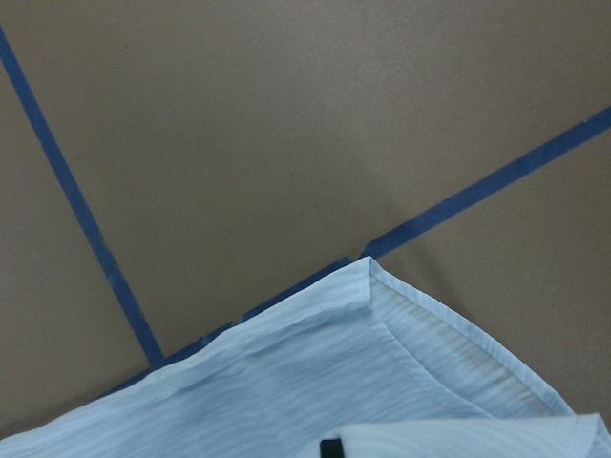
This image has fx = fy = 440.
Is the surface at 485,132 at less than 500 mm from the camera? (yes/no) yes
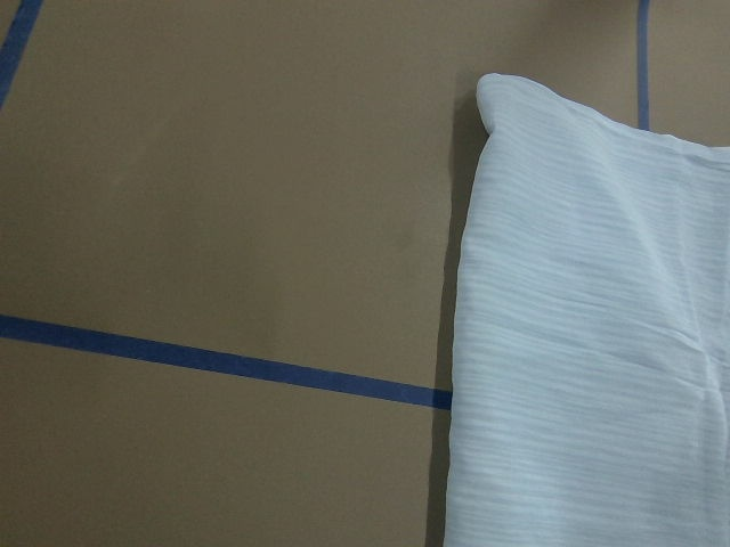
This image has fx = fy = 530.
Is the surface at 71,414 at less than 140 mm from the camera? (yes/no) no
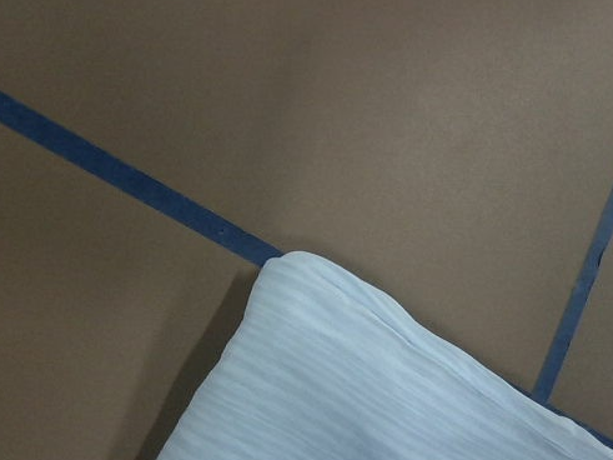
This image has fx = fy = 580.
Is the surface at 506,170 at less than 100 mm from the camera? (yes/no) no
